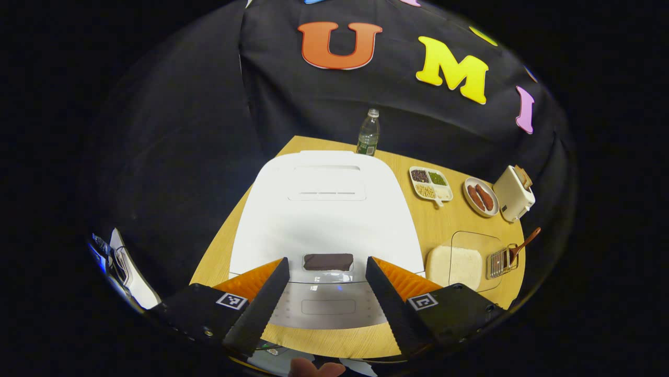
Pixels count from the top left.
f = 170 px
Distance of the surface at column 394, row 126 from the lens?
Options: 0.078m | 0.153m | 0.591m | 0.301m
0.591m
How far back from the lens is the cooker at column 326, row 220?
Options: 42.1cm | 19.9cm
19.9cm
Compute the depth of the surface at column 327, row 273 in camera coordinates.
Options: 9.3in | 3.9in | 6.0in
6.0in
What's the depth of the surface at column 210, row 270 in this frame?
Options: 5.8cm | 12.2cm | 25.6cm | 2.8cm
25.6cm
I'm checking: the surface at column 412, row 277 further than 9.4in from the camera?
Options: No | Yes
No
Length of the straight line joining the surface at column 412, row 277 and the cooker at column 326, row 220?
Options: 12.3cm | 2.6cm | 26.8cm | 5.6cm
12.3cm
